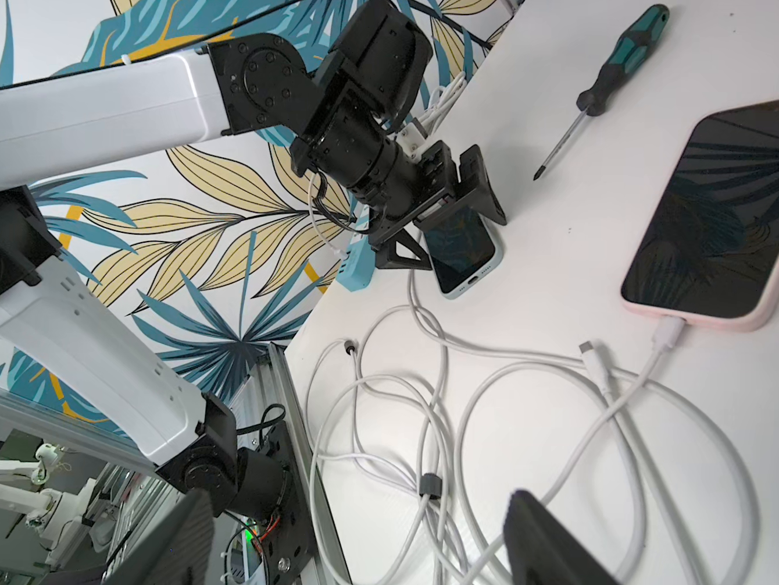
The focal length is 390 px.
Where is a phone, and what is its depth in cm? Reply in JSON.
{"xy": [711, 261], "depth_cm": 23.7}
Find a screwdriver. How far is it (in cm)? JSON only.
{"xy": [638, 38], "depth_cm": 35.0}
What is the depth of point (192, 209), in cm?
63.5
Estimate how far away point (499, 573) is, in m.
0.247
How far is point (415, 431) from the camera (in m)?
0.363
